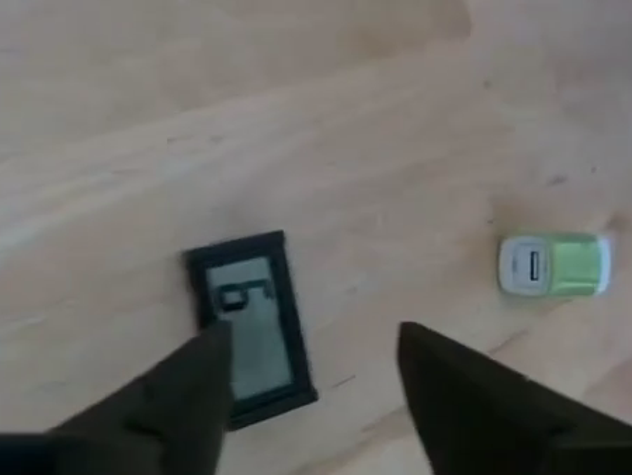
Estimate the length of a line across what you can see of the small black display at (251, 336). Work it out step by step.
Real size ~ 6.0 cm
Edge pixels: (232, 241), (269, 418)
Size in the image = sqrt((269 - 232)**2 + (418 - 241)**2) = 181 px
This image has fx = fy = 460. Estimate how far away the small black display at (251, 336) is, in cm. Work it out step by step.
Depth = focal length * real size / size in the image = 460 * 6.0 / 181 = 15.2 cm
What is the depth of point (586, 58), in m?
0.223
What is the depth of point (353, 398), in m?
0.178
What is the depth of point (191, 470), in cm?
7.4
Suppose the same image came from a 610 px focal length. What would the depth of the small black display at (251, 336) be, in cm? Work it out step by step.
Depth = focal length * real size / size in the image = 610 * 6.0 / 181 = 20.2 cm
